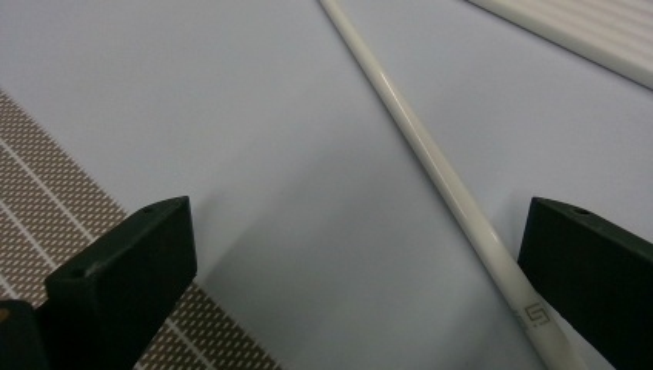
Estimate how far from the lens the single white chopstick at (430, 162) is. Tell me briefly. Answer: Around 0.112 m.
